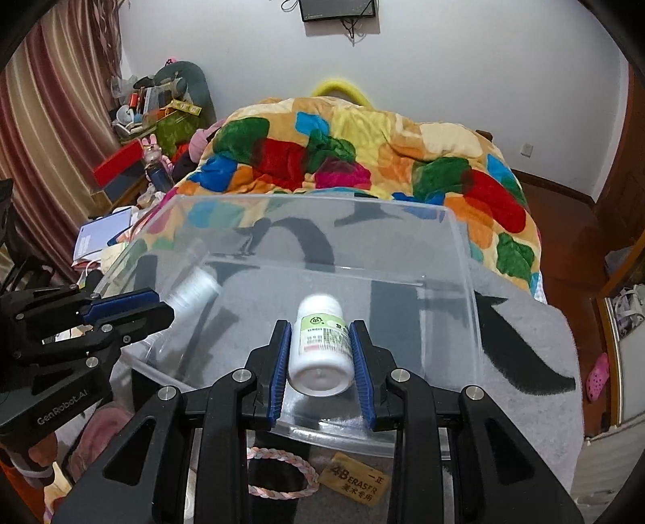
- the white pill bottle measured width: 2.5 cm.
- far object the tube vs the yellow eraser: The tube.
